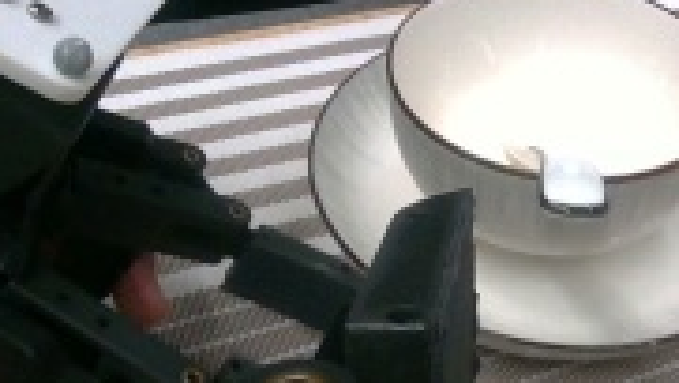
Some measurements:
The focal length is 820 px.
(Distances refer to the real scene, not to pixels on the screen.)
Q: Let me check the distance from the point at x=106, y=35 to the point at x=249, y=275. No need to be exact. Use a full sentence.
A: The actual distance between the point at x=106, y=35 and the point at x=249, y=275 is close to 0.10 m.
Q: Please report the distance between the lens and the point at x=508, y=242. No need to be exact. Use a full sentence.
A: The estimated depth of the point at x=508, y=242 from the camera is 0.25 m.
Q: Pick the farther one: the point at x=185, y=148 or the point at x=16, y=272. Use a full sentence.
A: For the point at x=185, y=148 versus the point at x=16, y=272, the deeper object is the point at x=185, y=148.
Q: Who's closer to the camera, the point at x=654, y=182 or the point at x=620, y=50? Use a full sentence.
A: In the comparison between the point at x=654, y=182 and the point at x=620, y=50, the closer to the camera is the point at x=654, y=182.
